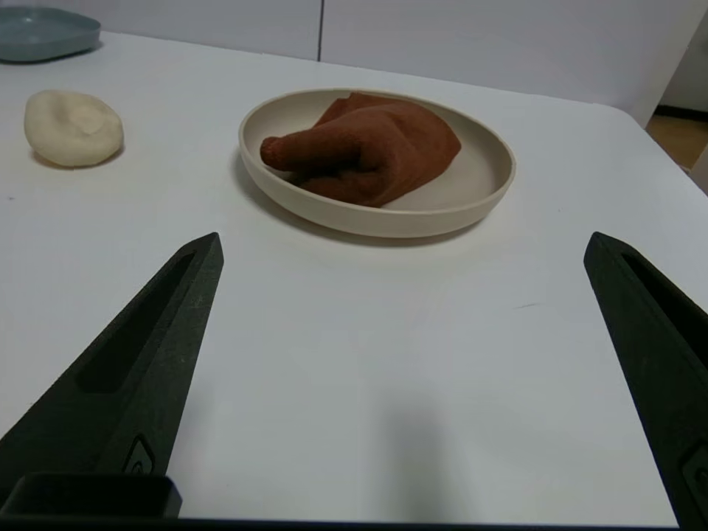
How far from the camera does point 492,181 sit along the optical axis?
1.245 feet

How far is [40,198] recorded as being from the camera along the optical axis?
1.031 feet

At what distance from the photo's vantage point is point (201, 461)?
190mm

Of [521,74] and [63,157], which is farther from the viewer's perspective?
[521,74]

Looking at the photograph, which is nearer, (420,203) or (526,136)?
(420,203)

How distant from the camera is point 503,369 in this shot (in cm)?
24.8

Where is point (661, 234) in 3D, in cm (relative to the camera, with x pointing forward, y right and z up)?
(37.9, 24.6, 2.5)

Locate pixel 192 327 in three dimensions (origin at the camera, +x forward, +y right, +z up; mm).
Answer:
(106, -36, -14)

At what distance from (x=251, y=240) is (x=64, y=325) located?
0.376ft

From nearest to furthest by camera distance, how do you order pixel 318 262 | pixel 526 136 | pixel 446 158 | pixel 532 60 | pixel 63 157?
pixel 318 262, pixel 63 157, pixel 446 158, pixel 526 136, pixel 532 60

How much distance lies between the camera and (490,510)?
188 mm

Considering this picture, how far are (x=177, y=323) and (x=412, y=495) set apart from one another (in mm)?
136

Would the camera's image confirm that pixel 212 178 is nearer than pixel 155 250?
No

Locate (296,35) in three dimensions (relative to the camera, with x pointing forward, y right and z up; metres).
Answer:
(0.605, -0.073, 0.288)

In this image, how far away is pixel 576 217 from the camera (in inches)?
15.01

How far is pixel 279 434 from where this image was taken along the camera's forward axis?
8.03 inches

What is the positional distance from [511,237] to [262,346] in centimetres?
20.2

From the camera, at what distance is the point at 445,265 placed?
0.311 m

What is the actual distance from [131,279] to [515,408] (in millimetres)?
212

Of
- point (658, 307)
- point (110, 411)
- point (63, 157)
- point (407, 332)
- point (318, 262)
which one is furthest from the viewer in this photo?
point (63, 157)

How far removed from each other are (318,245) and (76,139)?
0.190m

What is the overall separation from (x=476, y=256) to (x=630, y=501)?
0.168 m

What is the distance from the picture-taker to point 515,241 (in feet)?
1.125
